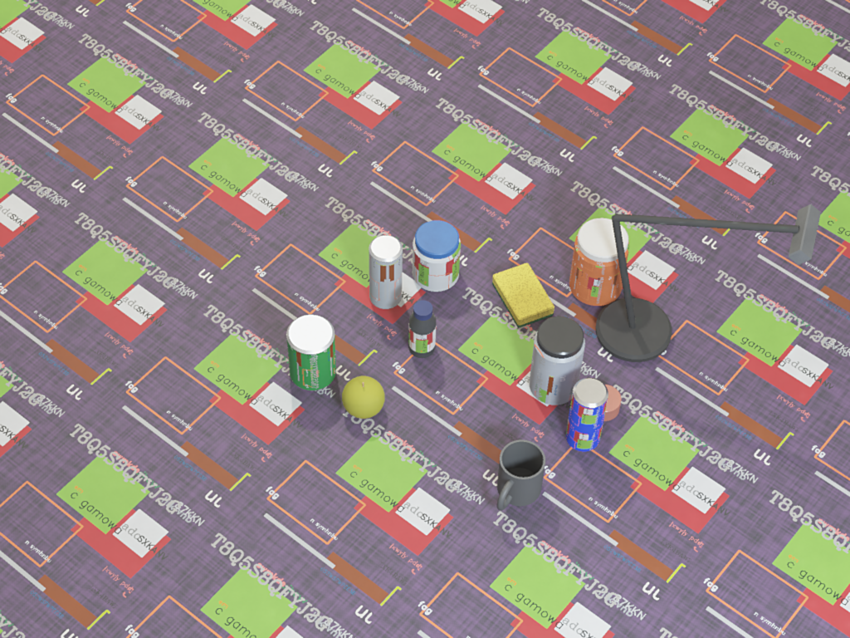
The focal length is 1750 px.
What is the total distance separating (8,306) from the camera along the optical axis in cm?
284.5

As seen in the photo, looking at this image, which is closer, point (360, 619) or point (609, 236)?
point (360, 619)

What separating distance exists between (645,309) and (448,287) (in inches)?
12.70

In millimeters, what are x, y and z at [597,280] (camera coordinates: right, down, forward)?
(276, -62, 2806)

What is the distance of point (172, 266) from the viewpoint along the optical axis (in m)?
2.900

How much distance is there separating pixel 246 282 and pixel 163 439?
12.74 inches

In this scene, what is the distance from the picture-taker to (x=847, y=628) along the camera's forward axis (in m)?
2.540

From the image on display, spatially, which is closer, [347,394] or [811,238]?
[811,238]

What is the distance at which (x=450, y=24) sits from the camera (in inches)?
127.51

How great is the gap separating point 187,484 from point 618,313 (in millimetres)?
746

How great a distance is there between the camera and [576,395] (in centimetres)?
260.7

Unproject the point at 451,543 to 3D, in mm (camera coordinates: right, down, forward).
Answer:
(39, 335, 2608)

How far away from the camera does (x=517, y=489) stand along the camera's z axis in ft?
8.558

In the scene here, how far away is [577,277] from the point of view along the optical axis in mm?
2832

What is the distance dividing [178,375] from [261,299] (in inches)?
7.70

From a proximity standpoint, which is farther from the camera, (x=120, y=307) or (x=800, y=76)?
(x=800, y=76)

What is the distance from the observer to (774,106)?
10.284ft

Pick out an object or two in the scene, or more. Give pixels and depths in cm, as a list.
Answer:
- bottle (422,330): 274.0 cm
- jar (597,263): 277.6 cm
